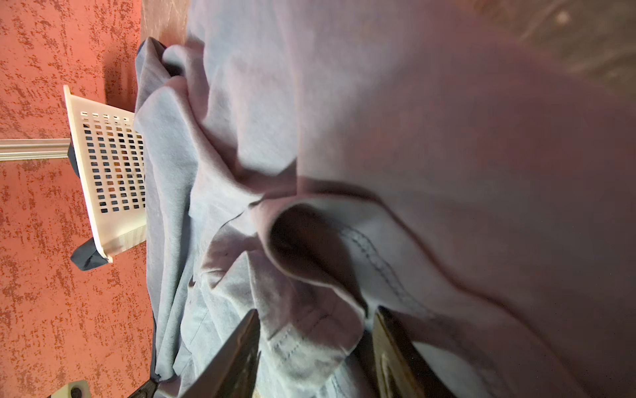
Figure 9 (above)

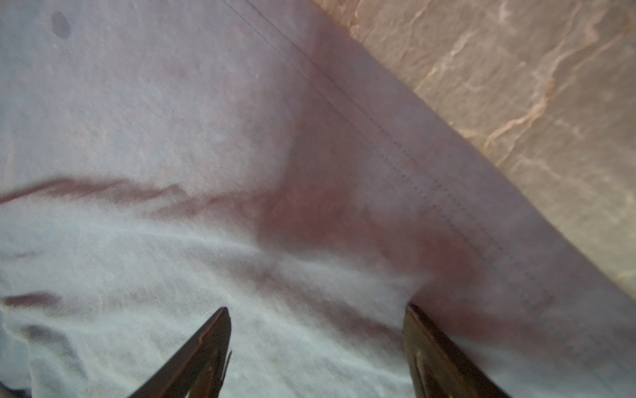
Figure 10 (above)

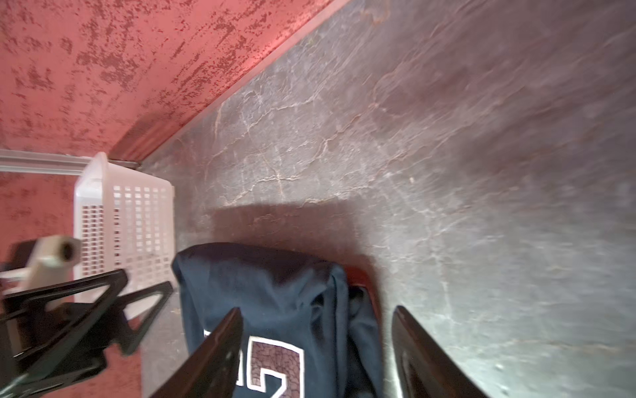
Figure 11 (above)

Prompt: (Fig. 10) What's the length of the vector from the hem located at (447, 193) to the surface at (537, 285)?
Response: The 3D distance between the hem located at (447, 193) and the surface at (537, 285) comes to 1.7 inches.

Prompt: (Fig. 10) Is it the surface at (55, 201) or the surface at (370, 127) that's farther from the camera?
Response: From the camera's viewpoint, the farther of the surface at (55, 201) and the surface at (370, 127) is the surface at (55, 201).

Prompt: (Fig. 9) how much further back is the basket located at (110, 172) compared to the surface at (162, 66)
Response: The distance from the camera to the basket located at (110, 172) exceeds that to the surface at (162, 66) by 6.3 inches.

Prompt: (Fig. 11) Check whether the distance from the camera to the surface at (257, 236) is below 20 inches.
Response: Yep.

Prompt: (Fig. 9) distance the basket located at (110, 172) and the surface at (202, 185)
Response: The basket located at (110, 172) and the surface at (202, 185) sit about 13.5 inches from each other.

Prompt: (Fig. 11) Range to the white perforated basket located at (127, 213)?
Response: The estimated depth of the white perforated basket located at (127, 213) from the camera is 13.7 inches.

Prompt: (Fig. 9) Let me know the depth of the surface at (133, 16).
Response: The range from the camera to the surface at (133, 16) is 14.5 inches.

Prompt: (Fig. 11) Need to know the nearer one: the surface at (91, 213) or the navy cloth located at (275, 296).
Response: From the camera's viewpoint, the closer of the surface at (91, 213) and the navy cloth located at (275, 296) is the navy cloth located at (275, 296).

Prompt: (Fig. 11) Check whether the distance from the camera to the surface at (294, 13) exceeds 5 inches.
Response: Yep.

